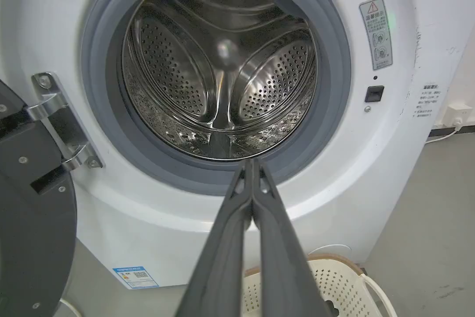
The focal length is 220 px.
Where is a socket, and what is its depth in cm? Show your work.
Location: (459, 110)
Endpoints: (452, 126), (461, 103)
Apparent span = √((461 − 452)² + (126 − 103)²) = 25 px
Physical span ≈ 10.5 cm
Depth = focal length × physical span / apparent span = 220 × 10.5 / 25 = 92.4 cm
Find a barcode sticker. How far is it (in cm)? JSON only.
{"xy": [135, 275], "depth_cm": 48.6}
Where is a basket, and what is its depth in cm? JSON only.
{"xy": [342, 281], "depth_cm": 45.3}
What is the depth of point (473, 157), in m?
0.876
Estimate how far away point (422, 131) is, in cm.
31.0
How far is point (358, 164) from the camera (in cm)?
35.2
